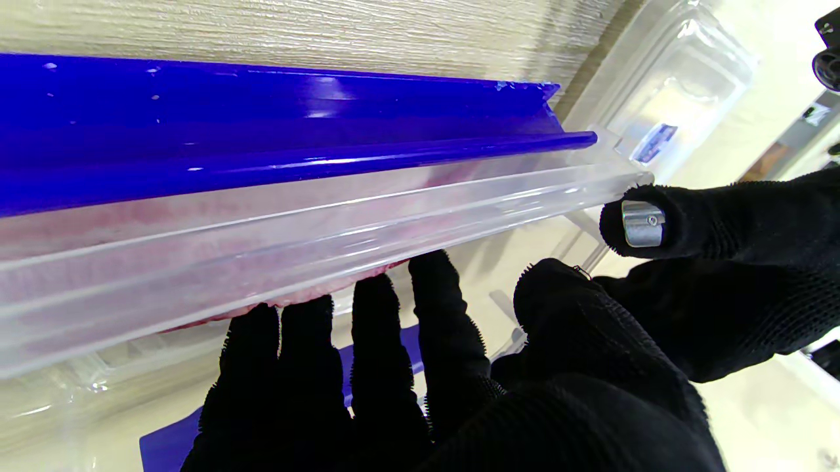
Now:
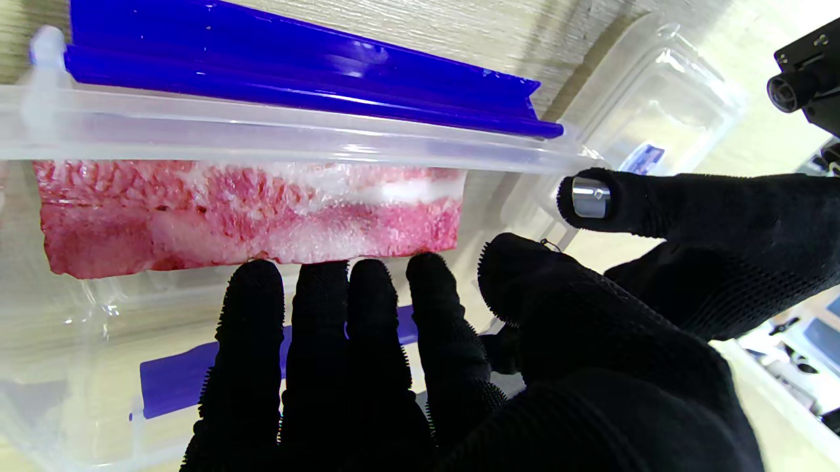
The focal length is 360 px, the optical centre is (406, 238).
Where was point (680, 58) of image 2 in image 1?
[704, 29]
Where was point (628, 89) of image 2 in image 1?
[647, 69]
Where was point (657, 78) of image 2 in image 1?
[679, 54]
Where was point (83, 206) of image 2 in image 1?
moved
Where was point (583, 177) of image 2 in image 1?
[632, 200]
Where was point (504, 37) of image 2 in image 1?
[514, 25]
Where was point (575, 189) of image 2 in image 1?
[625, 215]
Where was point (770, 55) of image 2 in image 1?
[783, 13]
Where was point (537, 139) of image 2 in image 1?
[565, 152]
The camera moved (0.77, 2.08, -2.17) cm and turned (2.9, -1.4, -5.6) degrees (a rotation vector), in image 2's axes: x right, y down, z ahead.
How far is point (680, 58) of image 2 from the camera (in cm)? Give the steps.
Same point in image 1: (704, 29)
Lens distortion: small
Without the rotation = (704, 29) rotated by (-2.9, 1.4, 5.6) degrees = (729, 79)
Disparity in x = 729 - 680 = 49 px
Pixels from centre = 729 - 406 = 323 px
Depth = (focal length * move right - pixels from centre * move ahead) / disparity = (360 * 0.77 - 323 * (-2.17)) / 49 = (277.2 - (-700.91)) / 49 = 978.11 / 49 = 20.0 cm
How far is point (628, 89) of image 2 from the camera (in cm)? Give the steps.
Same point in image 1: (647, 69)
Lens distortion: small
Without the rotation = (647, 69) rotated by (-2.9, 1.4, 5.6) degrees = (669, 112)
Disparity in x = 669 - 628 = 41 px
Pixels from centre = 669 - 406 = 263 px
Depth = (focal length * move right - pixels from centre * move ahead) / disparity = (360 * 0.77 - 263 * (-2.17)) / 41 = (277.2 - (-570.71)) / 41 = 847.91 / 41 = 20.7 cm
